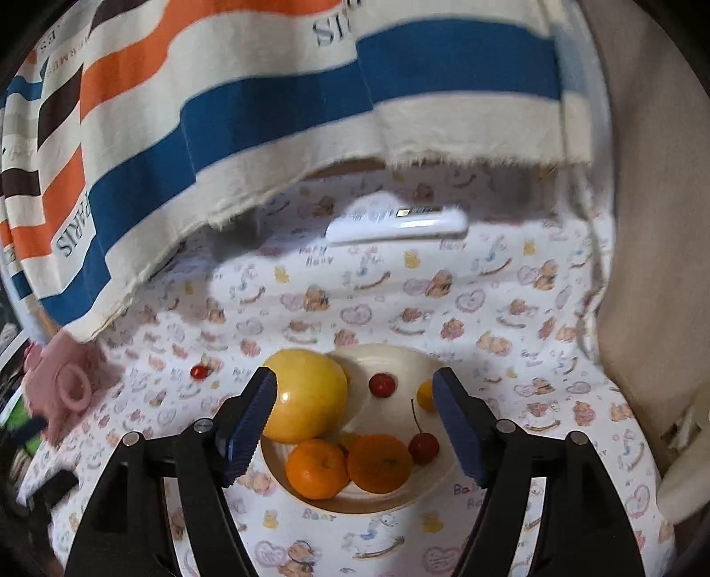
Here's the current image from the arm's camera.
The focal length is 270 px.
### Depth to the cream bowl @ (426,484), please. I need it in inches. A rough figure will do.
Estimated at 7 in.

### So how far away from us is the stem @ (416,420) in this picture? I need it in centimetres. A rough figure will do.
The stem @ (416,420) sits about 23 cm away.

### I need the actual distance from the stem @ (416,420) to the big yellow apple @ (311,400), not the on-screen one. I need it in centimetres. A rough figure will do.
approx 11 cm

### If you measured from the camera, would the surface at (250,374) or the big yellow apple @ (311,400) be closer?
Should be the big yellow apple @ (311,400).

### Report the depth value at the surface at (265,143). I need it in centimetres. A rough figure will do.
Roughly 19 cm from the viewpoint.

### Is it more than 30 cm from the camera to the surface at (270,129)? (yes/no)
no

